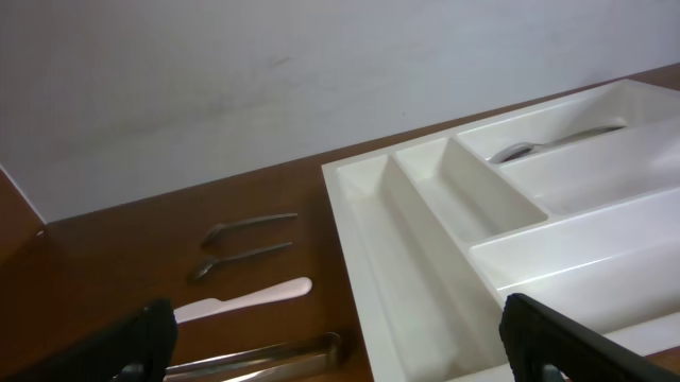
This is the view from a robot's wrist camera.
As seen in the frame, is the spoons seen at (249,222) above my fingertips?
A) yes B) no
A
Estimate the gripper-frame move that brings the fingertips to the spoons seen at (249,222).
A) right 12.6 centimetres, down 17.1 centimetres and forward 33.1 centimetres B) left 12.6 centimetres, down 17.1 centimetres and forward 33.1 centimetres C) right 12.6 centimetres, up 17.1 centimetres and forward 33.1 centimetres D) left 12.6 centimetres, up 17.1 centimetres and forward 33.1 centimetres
B
